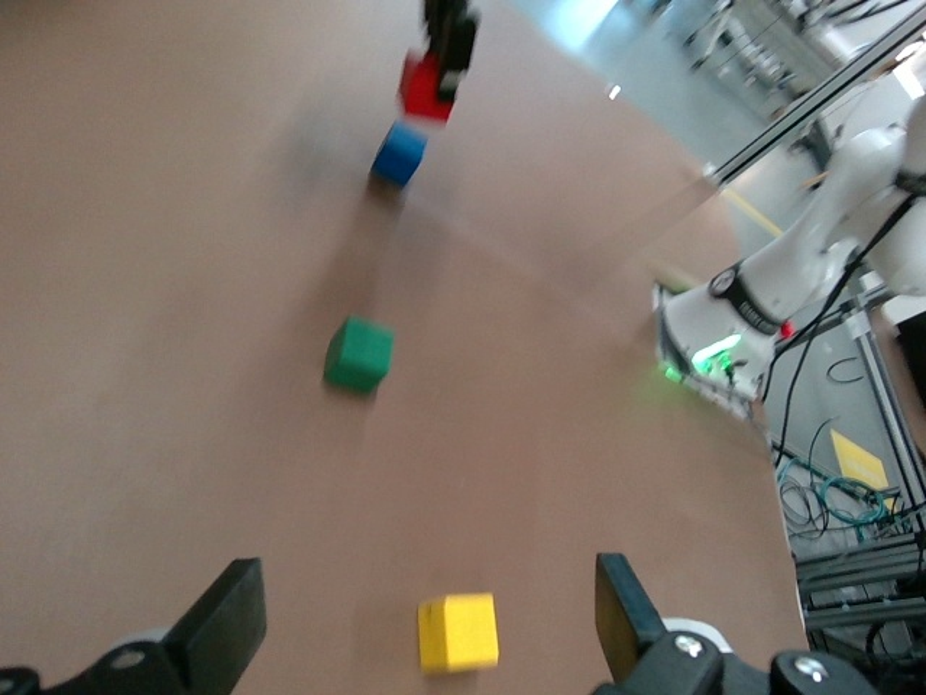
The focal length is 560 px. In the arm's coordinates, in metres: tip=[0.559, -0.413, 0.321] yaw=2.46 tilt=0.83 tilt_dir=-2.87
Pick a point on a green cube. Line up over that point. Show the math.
Green cube: at (359, 355)
Where the gripper would land: (217, 650)
Gap right in the picture ≈ 0.068 m
Gap up in the picture ≈ 0.246 m
Picture right, in the arm's axes = (cos(yaw), sin(yaw)) = (cos(2.46), sin(2.46)) = (-0.777, 0.630)
Picture up, in the arm's axes = (-sin(yaw), cos(yaw)) = (-0.630, -0.777)
Move = gap right × picture right + gap up × picture up = 0.068 × (-0.777, 0.630) + 0.246 × (-0.630, -0.777) = (-0.208, -0.148) m
Goal = tip + move = (0.559, -0.413) + (-0.208, -0.148) = (0.351, -0.561) m
Distance to move = √((-0.208)² + (-0.148)²) = 0.255 m
Already lined up (within 0.02 m)? 0.255 ≥ 0.02, so no
